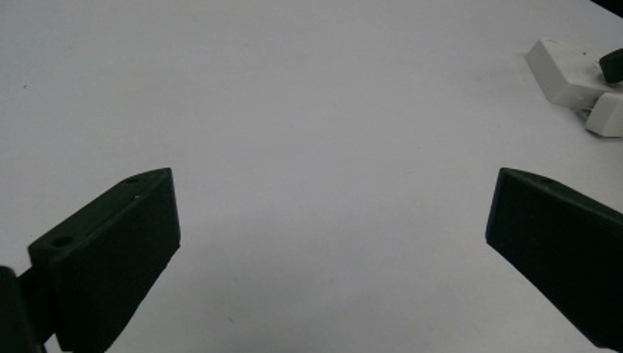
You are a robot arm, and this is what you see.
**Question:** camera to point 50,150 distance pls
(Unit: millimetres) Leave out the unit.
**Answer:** 184

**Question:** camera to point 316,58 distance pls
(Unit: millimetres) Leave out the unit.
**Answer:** 287

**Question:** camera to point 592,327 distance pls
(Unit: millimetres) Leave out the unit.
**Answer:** 68

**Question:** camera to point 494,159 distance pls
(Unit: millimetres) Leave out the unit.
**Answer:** 241

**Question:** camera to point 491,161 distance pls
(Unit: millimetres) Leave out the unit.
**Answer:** 239

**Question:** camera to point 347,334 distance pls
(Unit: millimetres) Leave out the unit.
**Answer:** 149

